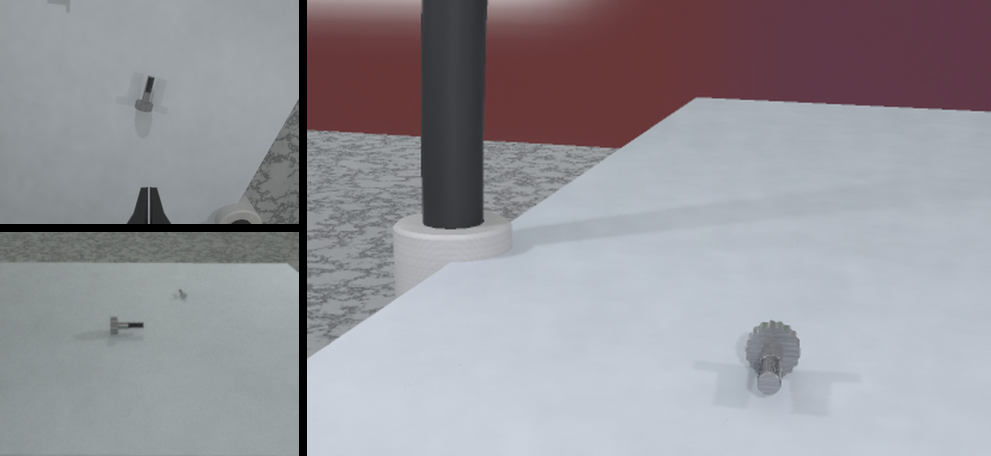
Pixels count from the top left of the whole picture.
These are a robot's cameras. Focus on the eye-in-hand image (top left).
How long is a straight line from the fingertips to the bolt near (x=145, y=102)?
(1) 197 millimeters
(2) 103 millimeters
1
